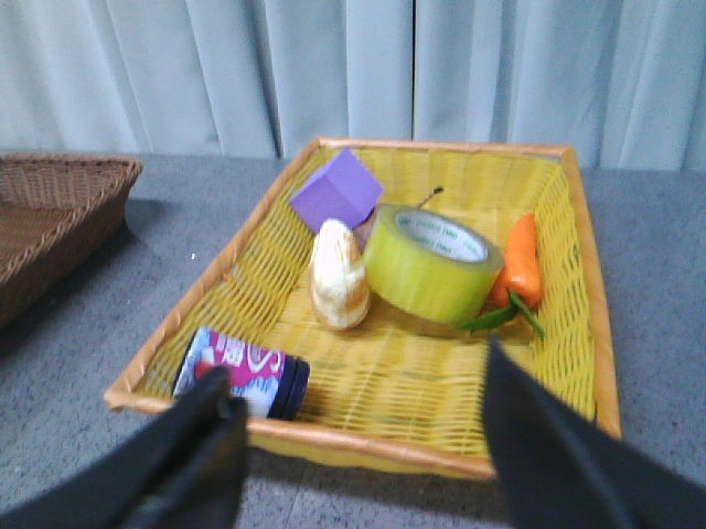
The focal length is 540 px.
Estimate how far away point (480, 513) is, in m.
0.325
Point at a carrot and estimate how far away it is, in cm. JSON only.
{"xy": [521, 276], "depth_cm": 44.0}
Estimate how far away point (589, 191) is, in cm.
65.6
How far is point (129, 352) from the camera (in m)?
0.458
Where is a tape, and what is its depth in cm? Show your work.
Location: (430, 265)
Opposite edges: (371, 236), (486, 294)
Apparent size = sqrt((486 - 371)^2 + (294 - 236)^2) = 129 px
True size ≈ 10.1 cm
Depth = focal length * true size / apparent size = 540 * 10.1 / 129 = 42.3 cm
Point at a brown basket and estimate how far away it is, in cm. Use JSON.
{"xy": [62, 201], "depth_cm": 65.7}
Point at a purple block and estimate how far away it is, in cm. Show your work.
Location: (342, 192)
Opposite edges: (308, 225), (368, 170)
Apparent size = sqrt((368 - 308)^2 + (225 - 170)^2) = 81 px
True size ≈ 8.2 cm
Depth = focal length * true size / apparent size = 540 * 8.2 / 81 = 54.7 cm
